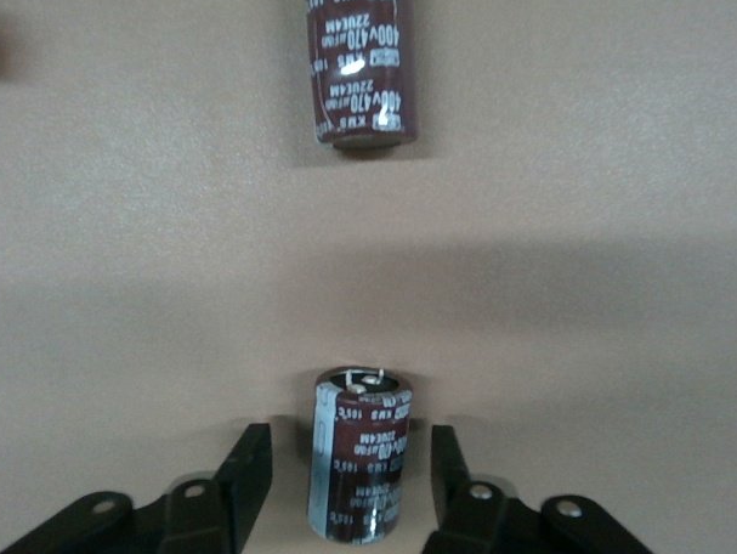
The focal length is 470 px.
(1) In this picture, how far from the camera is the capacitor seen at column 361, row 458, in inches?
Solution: 5.3
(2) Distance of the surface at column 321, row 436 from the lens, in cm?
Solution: 13.9
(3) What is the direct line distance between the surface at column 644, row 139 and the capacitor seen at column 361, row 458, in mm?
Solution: 135
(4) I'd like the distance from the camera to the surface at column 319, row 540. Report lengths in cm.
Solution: 16.9
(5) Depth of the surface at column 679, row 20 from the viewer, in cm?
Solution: 14.7
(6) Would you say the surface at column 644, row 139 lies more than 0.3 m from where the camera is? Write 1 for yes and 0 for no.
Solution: 0
